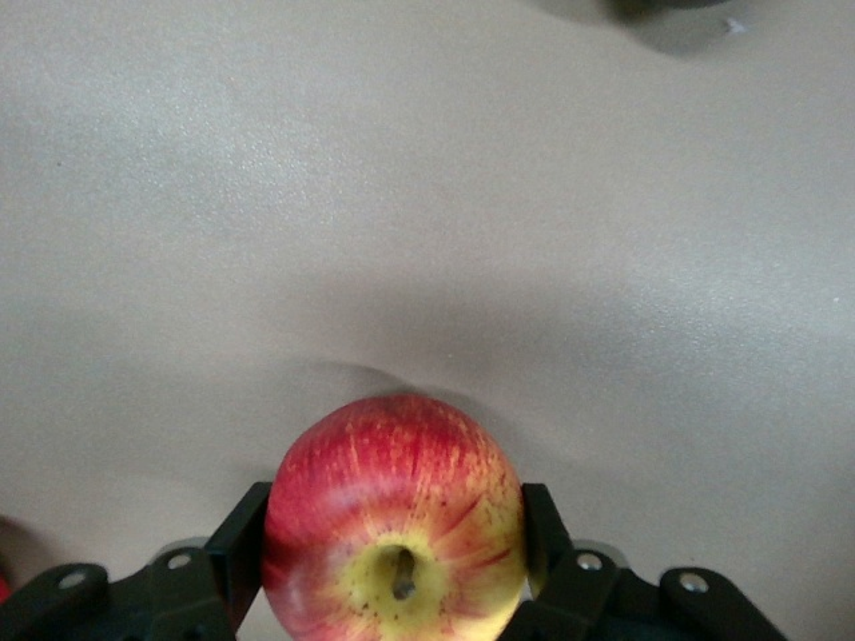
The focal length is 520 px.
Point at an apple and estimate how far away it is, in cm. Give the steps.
Position in the image: (396, 530)
Edge pixels: (266, 517), (523, 517)
Apparent size = 523 - 266 = 257 px
Actual size ~ 6.5 cm
Depth = focal length * actual size / apparent size = 520 * 6.5 / 257 = 13.2 cm
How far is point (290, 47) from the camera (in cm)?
16.3
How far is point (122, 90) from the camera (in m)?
0.16
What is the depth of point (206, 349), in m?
0.17
